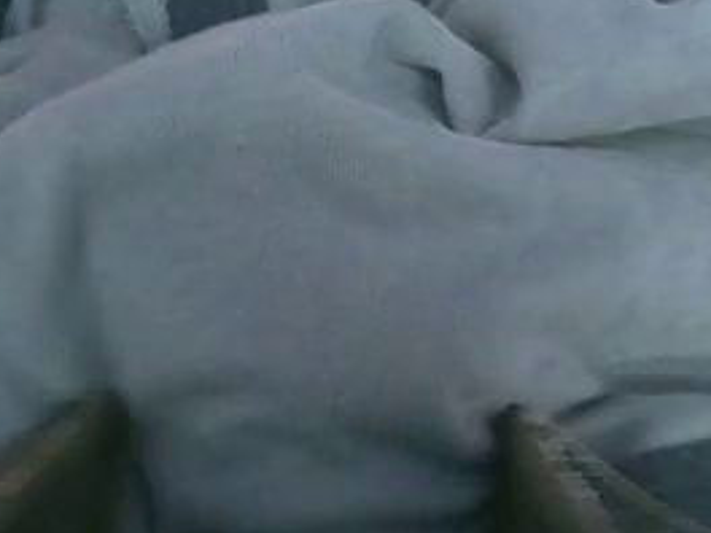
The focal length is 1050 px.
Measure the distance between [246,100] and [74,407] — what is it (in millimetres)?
45

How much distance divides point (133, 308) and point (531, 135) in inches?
2.17

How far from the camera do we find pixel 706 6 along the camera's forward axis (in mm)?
140

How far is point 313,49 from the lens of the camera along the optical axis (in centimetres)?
13.6

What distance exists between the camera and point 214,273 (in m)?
0.129

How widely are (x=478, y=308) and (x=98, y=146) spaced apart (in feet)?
0.168

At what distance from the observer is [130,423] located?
0.434 ft

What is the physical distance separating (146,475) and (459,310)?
4.4 cm

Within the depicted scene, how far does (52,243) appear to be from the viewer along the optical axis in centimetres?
13.0

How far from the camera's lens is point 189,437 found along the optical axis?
0.425 ft

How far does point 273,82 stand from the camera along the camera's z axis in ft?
0.432

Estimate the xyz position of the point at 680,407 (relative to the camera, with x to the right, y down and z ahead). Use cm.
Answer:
(4.0, 1.7, 12.9)

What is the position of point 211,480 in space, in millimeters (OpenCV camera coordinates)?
(-18, 26, 130)

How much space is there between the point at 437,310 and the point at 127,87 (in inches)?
1.91

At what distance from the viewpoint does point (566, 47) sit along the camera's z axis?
0.452 feet

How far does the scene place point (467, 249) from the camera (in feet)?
0.424

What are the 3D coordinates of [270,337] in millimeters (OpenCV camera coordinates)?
(-10, 9, 127)

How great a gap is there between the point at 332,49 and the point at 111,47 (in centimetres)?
4.7
